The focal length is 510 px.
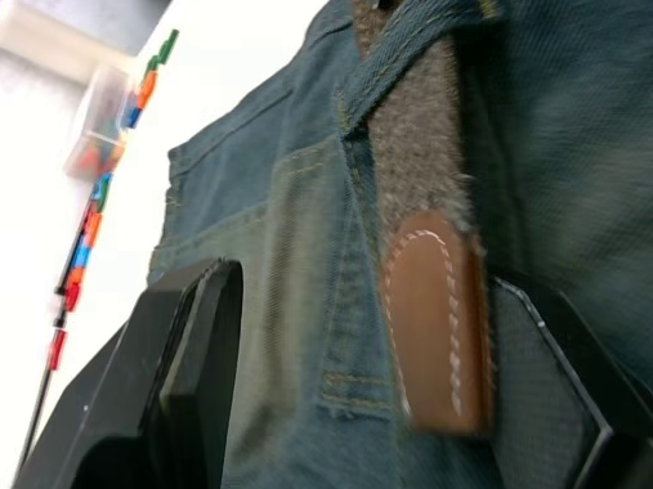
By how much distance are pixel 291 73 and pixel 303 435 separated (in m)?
0.164

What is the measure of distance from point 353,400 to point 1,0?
0.774 meters

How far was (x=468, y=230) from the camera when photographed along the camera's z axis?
85 mm

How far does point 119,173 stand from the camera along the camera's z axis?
1.831ft

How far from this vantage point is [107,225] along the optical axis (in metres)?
0.517

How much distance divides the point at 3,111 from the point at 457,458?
2.499ft

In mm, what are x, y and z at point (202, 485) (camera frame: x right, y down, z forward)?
(-16, 31, 64)

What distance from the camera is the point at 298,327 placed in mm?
151

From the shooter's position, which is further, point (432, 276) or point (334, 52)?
point (334, 52)

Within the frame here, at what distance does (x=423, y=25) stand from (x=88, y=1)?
2.735 feet

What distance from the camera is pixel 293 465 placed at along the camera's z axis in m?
0.129

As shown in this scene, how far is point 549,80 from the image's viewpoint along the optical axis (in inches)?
4.07

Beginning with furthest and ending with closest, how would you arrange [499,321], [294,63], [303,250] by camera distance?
[294,63], [303,250], [499,321]

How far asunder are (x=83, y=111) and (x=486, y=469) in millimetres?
621

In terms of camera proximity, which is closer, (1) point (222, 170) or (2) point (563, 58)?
(2) point (563, 58)

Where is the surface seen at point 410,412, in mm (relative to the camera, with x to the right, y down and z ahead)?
(15, 30, 89)

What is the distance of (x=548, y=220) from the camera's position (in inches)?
3.73

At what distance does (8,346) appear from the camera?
57.6 centimetres

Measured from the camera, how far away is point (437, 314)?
8.6cm

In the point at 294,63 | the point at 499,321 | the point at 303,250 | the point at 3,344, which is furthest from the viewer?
the point at 3,344

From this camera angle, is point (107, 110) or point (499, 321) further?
point (107, 110)

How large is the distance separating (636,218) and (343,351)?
73mm

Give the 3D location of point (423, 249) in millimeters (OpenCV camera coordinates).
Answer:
(17, 1, 91)
